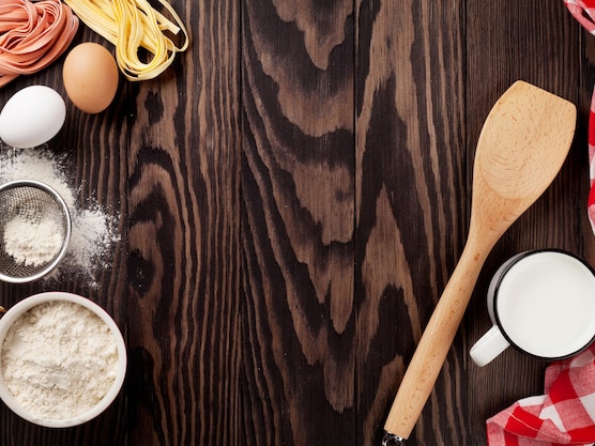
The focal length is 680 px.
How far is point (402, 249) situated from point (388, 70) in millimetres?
197

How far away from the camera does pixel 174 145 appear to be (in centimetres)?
74

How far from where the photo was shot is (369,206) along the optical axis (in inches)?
29.0

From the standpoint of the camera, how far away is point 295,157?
74cm

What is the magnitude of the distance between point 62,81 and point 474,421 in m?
0.58

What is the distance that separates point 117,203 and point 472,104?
0.40 m

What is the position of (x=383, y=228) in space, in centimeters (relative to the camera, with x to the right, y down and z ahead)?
(9, 1, 74)

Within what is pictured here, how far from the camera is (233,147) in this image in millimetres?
739

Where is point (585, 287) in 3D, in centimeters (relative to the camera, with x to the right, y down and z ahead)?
(29, 7, 69)

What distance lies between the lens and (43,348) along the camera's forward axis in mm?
662

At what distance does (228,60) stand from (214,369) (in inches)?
13.2

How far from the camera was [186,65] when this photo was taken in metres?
0.74

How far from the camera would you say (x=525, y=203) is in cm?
70

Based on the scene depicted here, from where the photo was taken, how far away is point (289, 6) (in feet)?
2.43

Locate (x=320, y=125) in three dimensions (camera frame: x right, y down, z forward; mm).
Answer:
(25, -106, 739)

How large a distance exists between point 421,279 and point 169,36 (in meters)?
0.38

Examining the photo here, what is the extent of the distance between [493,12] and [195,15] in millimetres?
328

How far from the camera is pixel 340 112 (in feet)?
2.43
